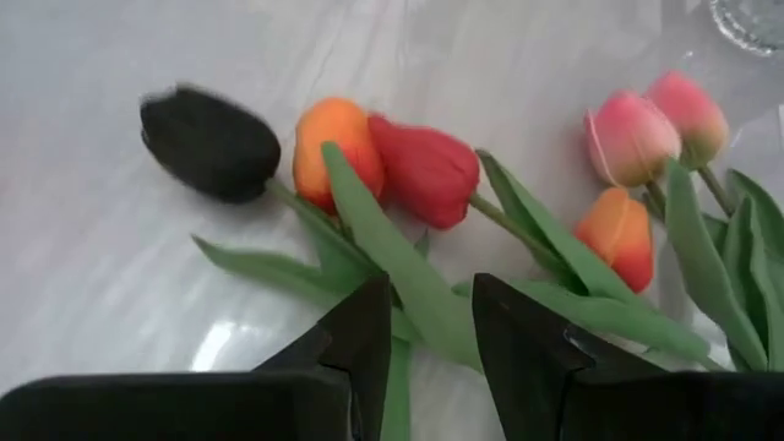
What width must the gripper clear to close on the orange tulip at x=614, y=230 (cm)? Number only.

3.1

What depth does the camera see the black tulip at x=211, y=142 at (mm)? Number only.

135

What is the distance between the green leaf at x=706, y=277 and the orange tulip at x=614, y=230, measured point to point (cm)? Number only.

4.6

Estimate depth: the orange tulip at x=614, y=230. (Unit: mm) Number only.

152

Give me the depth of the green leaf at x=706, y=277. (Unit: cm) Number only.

15.8

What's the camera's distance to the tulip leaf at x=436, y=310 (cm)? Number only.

13.2

